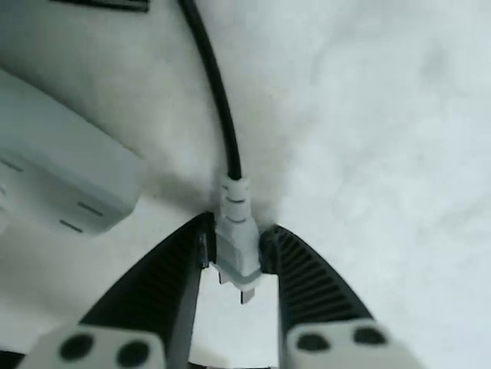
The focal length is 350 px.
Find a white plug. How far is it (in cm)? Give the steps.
Pixel: (238, 265)
Edge pixels: (216, 241), (258, 238)
Size in pixels = √((258 - 216)² + (241 - 238)²) = 42 px
Physical size ≈ 1.5 cm
Depth = focal length · physical size / size in pixels = 350 · 1.5 / 42 = 12.5 cm
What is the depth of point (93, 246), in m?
0.151
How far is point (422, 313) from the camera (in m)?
0.166
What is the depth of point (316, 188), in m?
0.118
